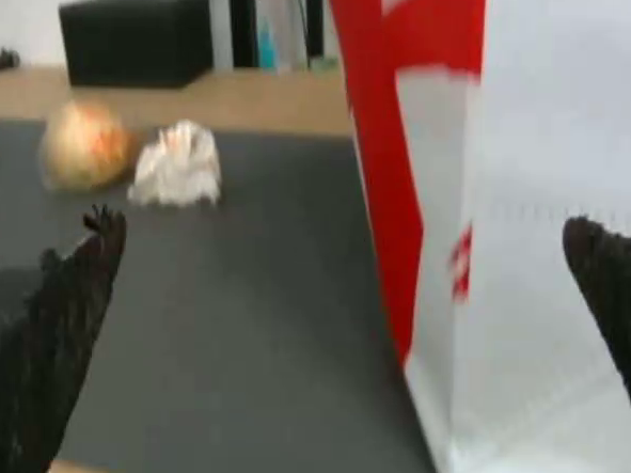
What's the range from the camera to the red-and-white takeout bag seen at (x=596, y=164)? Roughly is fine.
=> 18 cm
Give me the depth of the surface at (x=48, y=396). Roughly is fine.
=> 9 cm
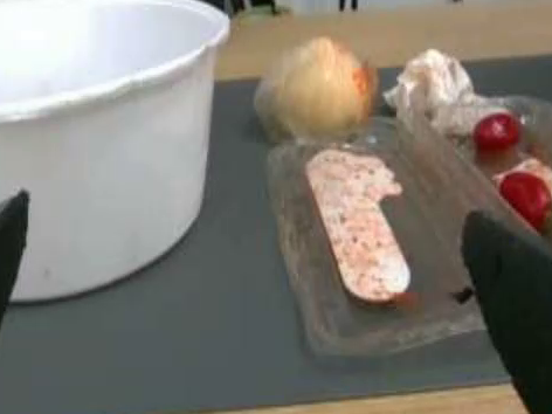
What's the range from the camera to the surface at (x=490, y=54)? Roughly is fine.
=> 66 cm
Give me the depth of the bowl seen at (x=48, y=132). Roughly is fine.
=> 25 cm
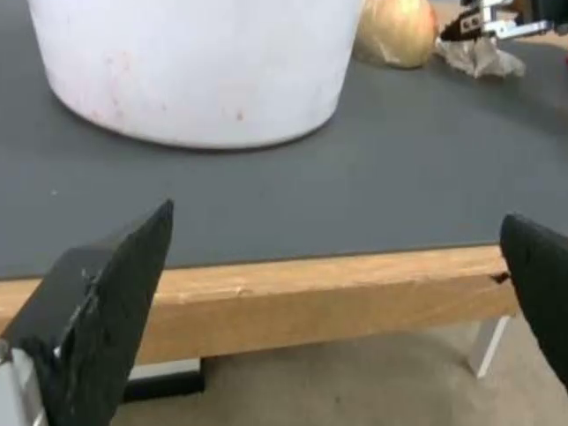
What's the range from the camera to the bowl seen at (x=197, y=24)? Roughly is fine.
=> 19 cm
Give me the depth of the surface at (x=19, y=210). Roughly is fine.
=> 18 cm
